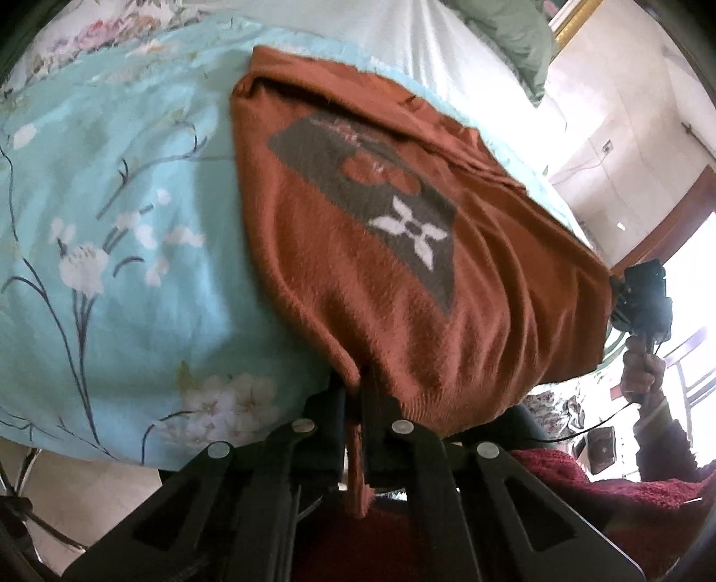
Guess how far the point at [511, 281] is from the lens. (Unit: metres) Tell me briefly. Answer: The point at [511, 281] sits about 0.202 m away.
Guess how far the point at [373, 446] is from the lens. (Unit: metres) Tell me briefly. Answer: The point at [373, 446] sits about 0.072 m away.
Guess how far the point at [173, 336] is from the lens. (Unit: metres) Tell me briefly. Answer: The point at [173, 336] sits about 0.090 m away.
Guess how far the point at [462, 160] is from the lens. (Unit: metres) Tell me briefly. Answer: The point at [462, 160] sits about 0.330 m away.
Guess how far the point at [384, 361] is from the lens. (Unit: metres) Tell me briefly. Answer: The point at [384, 361] sits about 0.117 m away.
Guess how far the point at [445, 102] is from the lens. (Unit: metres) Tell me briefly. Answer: The point at [445, 102] sits about 0.569 m away.
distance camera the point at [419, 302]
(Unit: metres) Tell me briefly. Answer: 0.140 m or so.
